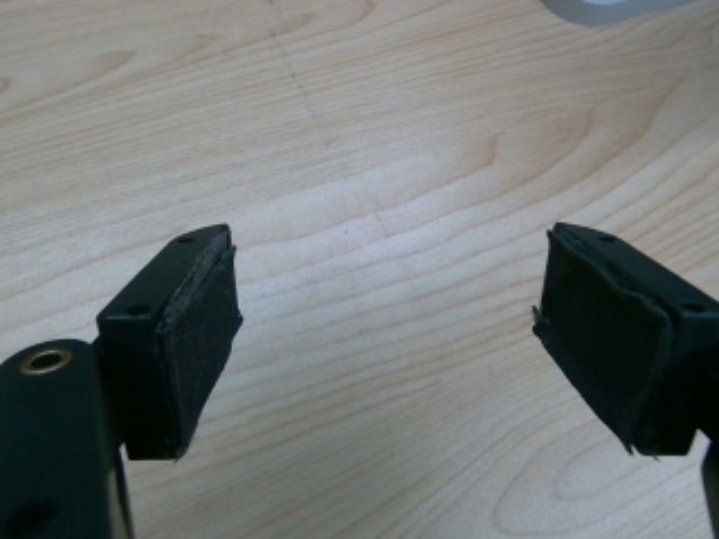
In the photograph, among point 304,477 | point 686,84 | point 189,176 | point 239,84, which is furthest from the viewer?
point 686,84

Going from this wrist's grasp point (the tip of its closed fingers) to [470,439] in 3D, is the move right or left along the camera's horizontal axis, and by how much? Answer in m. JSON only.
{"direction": "right", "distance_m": 0.031}

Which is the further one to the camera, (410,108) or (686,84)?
(686,84)

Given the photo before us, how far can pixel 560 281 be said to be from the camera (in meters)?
0.10

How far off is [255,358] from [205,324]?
7.3 centimetres

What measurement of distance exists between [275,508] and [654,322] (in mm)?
114

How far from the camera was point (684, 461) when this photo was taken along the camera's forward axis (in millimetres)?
157

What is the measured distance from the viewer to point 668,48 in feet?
0.81

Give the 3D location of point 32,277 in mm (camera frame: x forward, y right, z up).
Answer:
(164, -111, -3)

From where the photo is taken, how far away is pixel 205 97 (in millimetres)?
206

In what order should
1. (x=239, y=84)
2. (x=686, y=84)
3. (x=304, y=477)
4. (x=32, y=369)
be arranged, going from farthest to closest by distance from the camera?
(x=686, y=84) → (x=239, y=84) → (x=304, y=477) → (x=32, y=369)

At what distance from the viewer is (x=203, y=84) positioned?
0.685ft

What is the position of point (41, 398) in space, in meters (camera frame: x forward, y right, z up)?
(0.063, -0.041, -0.017)

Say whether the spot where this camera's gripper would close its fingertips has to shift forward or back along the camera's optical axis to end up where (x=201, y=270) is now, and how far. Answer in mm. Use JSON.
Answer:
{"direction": "back", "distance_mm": 20}

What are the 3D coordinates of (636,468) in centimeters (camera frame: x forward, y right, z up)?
(15.4, 8.8, -6.3)

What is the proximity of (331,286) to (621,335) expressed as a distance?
106mm

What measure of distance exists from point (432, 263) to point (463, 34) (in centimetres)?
12.9

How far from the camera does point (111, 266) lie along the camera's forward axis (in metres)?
0.17

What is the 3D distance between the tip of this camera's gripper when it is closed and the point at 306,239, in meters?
0.08

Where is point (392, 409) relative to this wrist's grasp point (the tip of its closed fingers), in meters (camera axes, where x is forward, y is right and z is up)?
(0.048, 0.006, -0.049)

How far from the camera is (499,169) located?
0.20 m

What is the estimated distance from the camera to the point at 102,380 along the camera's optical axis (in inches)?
2.67

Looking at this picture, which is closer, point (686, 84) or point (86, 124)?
point (86, 124)

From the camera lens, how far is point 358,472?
14.7cm

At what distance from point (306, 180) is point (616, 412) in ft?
0.46

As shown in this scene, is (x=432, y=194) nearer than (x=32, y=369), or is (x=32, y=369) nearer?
(x=32, y=369)

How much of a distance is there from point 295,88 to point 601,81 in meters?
0.14
